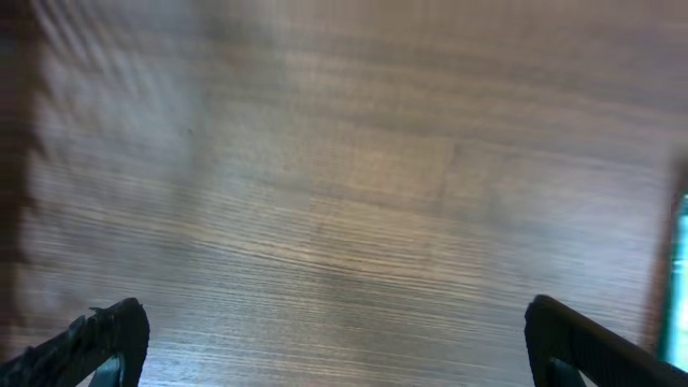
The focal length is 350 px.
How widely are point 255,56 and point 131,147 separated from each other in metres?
0.101

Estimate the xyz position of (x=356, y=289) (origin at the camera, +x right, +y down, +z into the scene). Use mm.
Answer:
(8, 65, 238)

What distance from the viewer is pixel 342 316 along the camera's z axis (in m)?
0.239

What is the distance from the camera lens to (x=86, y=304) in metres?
0.230

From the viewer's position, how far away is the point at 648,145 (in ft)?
0.810

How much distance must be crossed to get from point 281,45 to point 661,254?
1.006ft

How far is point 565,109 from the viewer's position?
0.243m

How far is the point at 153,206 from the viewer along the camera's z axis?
0.230m

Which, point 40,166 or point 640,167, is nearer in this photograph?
point 40,166

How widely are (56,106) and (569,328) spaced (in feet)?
0.960

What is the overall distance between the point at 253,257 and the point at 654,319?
29.0 centimetres

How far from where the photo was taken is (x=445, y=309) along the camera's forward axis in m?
0.242

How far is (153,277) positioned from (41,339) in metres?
0.084

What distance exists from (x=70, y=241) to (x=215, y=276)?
9.7 centimetres

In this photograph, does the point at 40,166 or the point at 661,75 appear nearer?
the point at 40,166

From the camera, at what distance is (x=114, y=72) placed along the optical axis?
0.226 m

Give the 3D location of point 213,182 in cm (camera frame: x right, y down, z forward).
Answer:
(-8.7, -0.8, 23.1)

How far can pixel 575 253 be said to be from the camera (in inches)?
9.68

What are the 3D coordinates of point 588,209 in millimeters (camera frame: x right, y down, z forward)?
(173, 10, 246)

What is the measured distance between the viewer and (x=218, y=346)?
0.771ft
